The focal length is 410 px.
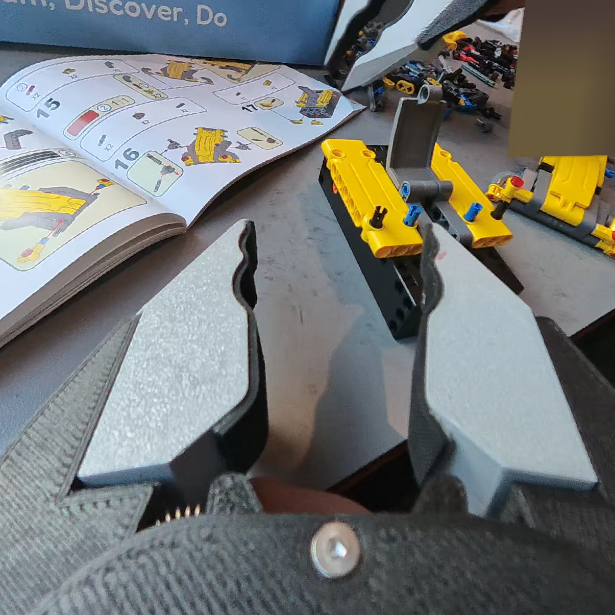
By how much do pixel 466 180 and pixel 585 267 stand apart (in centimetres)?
9.7

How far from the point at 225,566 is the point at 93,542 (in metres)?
0.020

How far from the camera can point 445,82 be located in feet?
1.096

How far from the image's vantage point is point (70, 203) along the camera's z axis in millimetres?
154

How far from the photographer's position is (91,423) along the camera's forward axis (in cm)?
7.4

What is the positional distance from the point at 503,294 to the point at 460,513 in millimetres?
54

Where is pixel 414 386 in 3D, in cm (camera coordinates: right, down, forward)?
(2.0, 1.4, 7.7)

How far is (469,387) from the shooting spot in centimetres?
7.5

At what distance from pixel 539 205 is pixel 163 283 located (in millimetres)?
214

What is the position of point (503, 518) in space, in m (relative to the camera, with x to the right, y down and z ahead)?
(0.031, 0.032, 0.066)

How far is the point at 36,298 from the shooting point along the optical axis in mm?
138

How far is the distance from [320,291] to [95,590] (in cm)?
13.6

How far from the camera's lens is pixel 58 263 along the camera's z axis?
5.53 inches

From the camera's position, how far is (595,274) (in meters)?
0.224

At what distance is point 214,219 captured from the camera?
0.634ft

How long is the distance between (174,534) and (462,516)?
0.120ft

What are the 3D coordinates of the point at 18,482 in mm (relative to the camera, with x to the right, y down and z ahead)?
(-42, 25, 68)

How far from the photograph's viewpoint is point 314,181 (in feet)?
0.734
